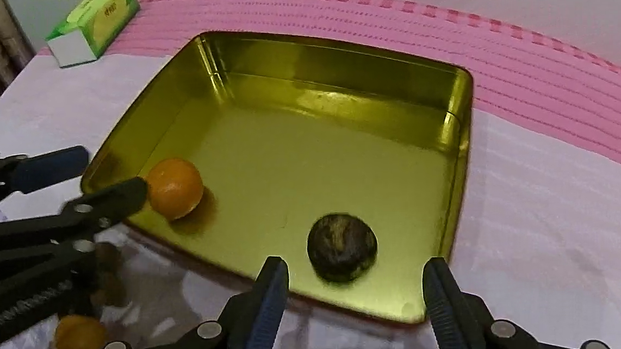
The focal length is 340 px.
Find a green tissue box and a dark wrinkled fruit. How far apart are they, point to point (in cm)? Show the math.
Green tissue box: at (93, 23), depth ≈ 31.0 cm
Dark wrinkled fruit: at (342, 247), depth ≈ 17.5 cm
Gap across the image ≈ 42.1 cm
Depth gap = 31.0 - 17.5 = 13.5 cm
Total distance = sqrt(gap across the image^2 + depth gap^2) = sqrt(42.1^2 + 13.5^2) = 44.2 cm
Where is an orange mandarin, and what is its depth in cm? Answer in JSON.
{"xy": [175, 187], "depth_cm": 19.3}
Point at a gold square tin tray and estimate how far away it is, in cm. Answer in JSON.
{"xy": [335, 72], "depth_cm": 26.0}
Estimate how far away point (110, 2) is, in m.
0.333
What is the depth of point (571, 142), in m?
0.246
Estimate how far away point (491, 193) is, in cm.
22.0
